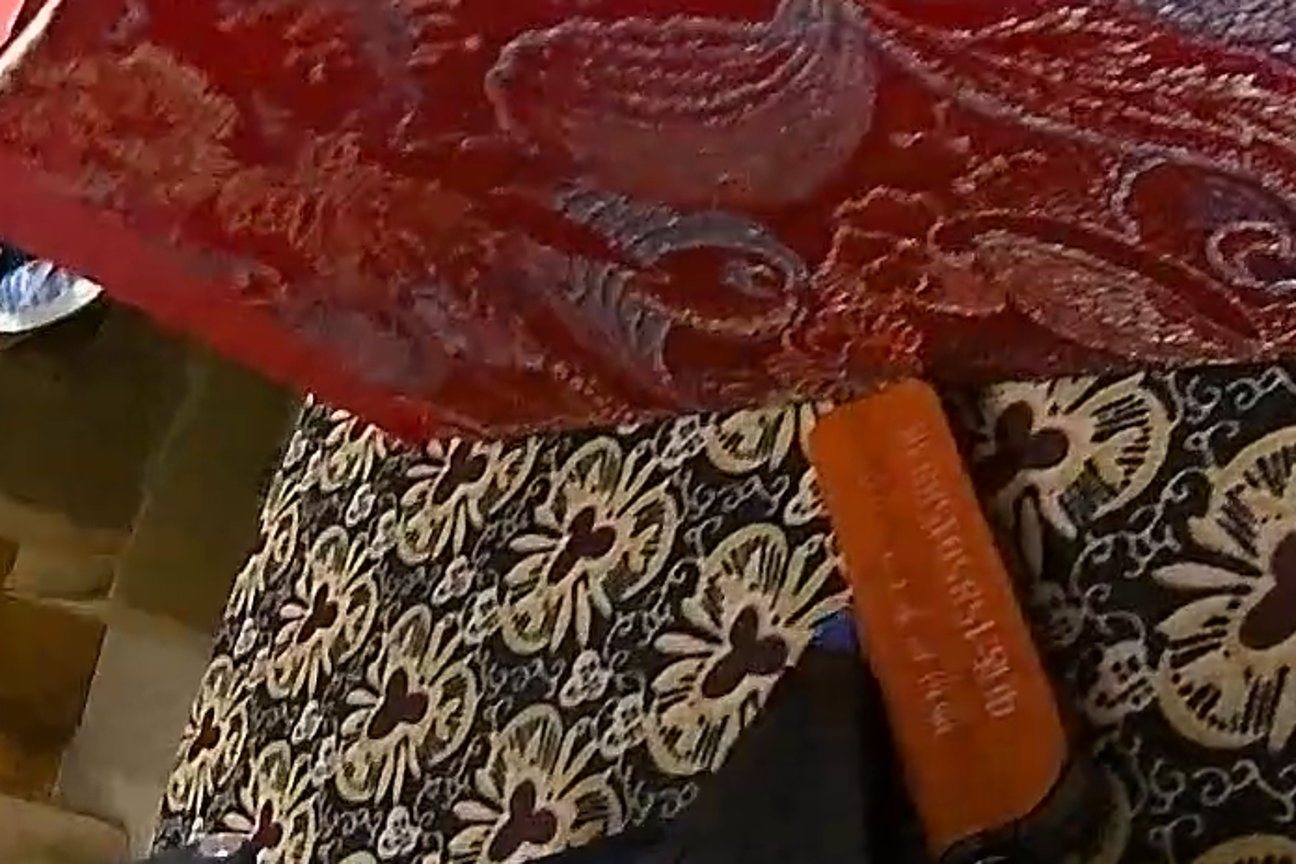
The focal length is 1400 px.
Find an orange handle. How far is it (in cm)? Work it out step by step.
Location: (948, 621)
Opposite edges: (860, 640), (1014, 588)
Size in pixels = √((1014 − 860)² + (640 − 588)²) = 163 px
Actual size ≈ 2.0 cm
Depth = focal length × actual size ÷ size in pixels = 1400 × 2.0 ÷ 163 = 17.2 cm
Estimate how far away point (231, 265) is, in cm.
19.8
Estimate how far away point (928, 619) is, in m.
0.164
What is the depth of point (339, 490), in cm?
29.7
